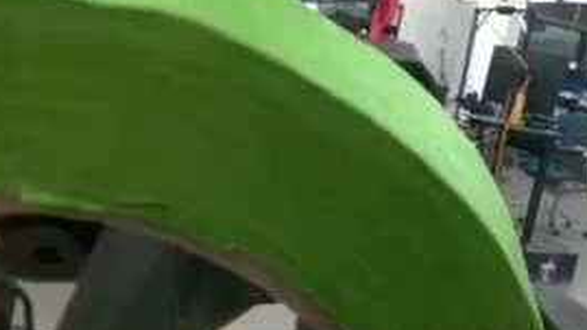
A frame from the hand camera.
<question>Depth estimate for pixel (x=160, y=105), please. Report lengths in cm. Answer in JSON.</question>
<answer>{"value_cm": 7.2}</answer>
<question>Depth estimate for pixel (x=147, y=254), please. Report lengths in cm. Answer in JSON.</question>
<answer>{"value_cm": 12.8}</answer>
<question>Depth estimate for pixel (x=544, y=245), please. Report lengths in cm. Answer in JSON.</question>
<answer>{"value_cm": 433.7}</answer>
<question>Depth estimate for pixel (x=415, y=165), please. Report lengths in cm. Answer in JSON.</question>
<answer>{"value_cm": 7.3}</answer>
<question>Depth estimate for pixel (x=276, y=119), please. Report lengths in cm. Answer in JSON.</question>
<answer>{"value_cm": 7.2}</answer>
